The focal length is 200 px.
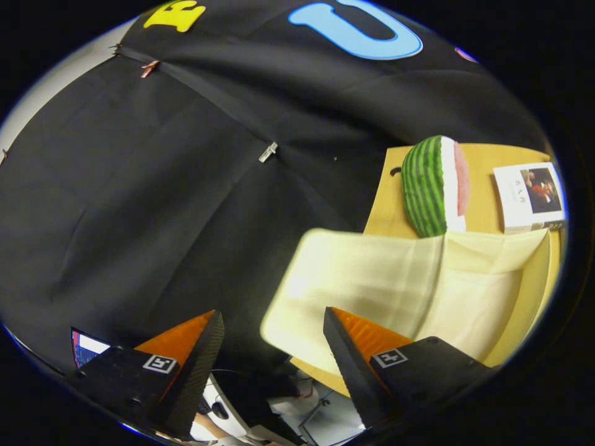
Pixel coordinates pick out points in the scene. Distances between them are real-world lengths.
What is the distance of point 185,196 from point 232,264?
320 millimetres

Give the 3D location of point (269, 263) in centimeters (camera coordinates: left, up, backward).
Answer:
(11.0, -18.5, -78.7)

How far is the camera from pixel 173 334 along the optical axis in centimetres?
8.5

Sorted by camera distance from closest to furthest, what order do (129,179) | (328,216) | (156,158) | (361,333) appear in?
(361,333) → (129,179) → (156,158) → (328,216)

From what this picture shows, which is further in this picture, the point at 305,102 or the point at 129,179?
the point at 305,102

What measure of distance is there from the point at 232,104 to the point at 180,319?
3.047ft

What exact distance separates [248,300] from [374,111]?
2.982 ft

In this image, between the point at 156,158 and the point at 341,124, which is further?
the point at 341,124

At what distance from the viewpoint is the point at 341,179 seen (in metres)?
0.91

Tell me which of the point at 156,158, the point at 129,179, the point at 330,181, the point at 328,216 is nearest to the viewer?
the point at 129,179

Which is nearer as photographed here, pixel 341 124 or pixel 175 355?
pixel 175 355

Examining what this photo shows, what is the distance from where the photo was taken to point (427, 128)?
505 mm

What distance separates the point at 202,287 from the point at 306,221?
545 millimetres

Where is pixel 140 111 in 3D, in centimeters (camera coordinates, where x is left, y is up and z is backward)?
(51.7, 45.9, -43.3)

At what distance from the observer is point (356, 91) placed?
0.50 metres

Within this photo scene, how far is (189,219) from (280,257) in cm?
40.3

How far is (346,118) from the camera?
620 mm

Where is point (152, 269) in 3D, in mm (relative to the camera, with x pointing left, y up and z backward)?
(449, -166, -504)

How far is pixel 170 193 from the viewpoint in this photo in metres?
0.54

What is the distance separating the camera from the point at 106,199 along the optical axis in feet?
1.30

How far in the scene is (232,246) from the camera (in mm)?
686

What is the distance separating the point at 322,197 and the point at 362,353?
0.95 m

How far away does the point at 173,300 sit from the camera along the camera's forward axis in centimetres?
53.8
